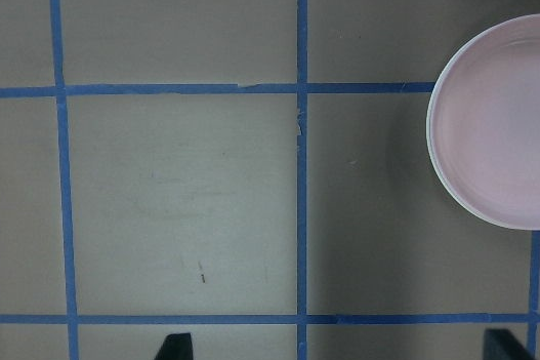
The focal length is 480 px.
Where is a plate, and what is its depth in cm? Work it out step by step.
Position in the image: (526, 117)
Edges: (524, 16), (524, 228)
Size in pixels = 228 - 16 = 212 px
Physical size: about 20.0 cm
Depth = focal length * physical size / size in pixels = 480 * 20.0 / 212 = 45.3 cm
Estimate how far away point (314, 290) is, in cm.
49.6
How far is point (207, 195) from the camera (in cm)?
48.6
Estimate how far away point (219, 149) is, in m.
0.48
